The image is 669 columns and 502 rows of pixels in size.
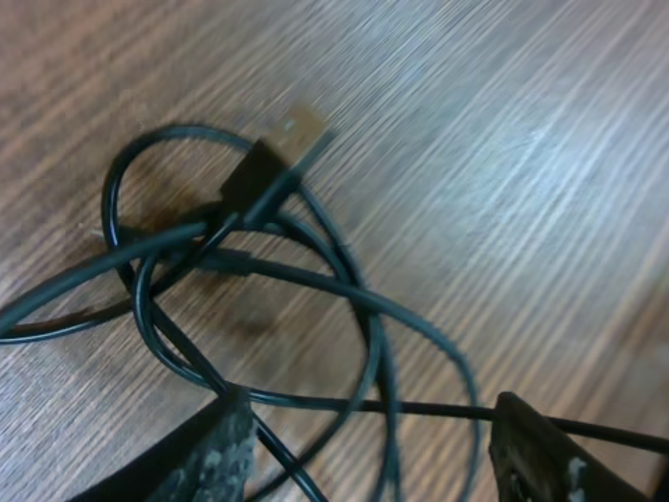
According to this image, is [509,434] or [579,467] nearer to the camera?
[579,467]

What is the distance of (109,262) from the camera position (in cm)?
12.4

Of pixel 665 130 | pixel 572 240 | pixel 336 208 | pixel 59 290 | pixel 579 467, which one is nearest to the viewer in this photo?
pixel 579 467

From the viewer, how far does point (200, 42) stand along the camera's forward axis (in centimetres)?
13.2

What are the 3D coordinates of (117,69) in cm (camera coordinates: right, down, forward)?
(-5.7, -4.8, 12.4)

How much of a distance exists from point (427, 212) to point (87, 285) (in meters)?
0.11

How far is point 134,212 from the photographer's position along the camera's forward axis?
0.13 m

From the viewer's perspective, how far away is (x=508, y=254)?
0.618ft

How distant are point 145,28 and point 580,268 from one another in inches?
7.95

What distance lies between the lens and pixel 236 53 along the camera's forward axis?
13.6 cm

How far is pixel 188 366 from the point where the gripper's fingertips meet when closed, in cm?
6.8

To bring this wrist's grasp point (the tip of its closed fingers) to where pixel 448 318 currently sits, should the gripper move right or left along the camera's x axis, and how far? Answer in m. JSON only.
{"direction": "right", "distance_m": 0.037}

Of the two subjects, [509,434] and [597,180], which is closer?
[509,434]

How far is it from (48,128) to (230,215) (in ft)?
0.16

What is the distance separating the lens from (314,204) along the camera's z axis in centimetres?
14.9

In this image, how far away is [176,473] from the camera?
0.06 metres

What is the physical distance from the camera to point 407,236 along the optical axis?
6.56 inches

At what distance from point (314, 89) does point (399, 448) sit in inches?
5.37

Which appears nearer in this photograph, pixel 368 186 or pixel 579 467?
pixel 579 467

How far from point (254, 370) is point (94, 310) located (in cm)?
4.9

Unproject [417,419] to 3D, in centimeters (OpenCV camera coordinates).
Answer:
(3.3, 6.7, 17.8)

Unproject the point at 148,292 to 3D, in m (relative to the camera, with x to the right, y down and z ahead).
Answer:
(-0.050, 0.011, 0.128)

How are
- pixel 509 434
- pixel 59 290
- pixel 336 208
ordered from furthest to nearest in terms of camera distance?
1. pixel 336 208
2. pixel 59 290
3. pixel 509 434

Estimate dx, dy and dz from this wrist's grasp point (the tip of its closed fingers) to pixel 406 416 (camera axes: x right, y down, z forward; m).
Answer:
(0.020, 0.031, 0.081)

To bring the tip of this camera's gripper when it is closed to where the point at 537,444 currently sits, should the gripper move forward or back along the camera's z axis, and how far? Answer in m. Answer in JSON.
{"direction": "back", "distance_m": 0.027}

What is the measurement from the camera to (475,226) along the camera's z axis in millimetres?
180

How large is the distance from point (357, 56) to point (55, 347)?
12.4 centimetres
